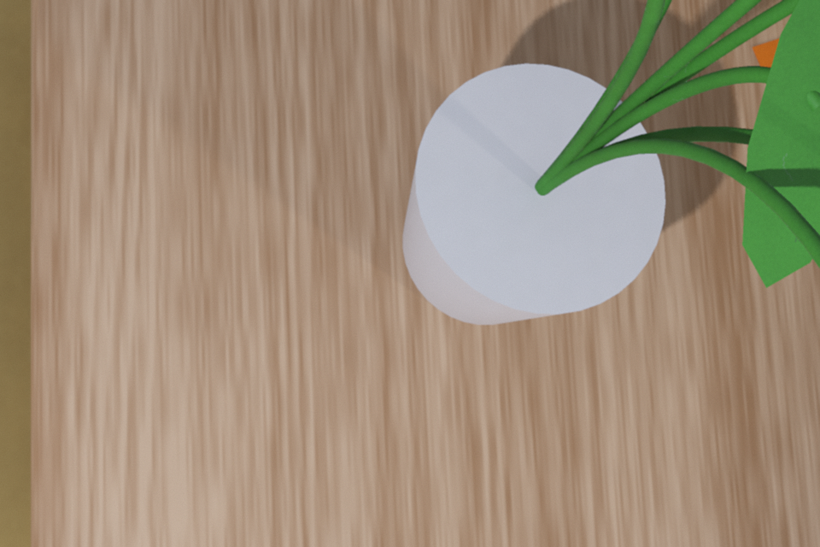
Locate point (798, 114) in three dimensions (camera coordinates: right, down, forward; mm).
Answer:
(88, -36, 400)

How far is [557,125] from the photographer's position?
1.826 feet

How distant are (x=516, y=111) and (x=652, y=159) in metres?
0.046

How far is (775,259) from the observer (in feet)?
1.327

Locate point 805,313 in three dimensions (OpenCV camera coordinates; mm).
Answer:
(143, 14, 641)

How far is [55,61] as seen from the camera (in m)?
0.601

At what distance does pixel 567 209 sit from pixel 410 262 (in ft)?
0.232

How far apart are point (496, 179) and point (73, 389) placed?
154mm

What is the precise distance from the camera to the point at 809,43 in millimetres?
398

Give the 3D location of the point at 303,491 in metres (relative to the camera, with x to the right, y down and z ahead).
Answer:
(-0.035, 0.072, 0.585)

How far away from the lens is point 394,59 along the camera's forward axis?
2.063 ft

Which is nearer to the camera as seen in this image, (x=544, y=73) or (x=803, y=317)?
(x=544, y=73)

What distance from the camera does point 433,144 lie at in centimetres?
54.6

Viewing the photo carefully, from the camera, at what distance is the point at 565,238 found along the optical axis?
54.8 cm

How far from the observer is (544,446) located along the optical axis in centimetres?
60.7

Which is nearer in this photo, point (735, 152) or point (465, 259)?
point (465, 259)

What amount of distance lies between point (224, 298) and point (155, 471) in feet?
0.205

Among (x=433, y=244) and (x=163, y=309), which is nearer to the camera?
(x=433, y=244)

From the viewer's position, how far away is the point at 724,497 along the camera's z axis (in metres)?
0.617

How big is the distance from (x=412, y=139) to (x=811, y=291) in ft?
0.512

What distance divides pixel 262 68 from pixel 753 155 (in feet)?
0.841

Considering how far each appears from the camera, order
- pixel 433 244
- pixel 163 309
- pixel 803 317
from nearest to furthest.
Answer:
1. pixel 433 244
2. pixel 163 309
3. pixel 803 317

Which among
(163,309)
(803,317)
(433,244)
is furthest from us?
(803,317)
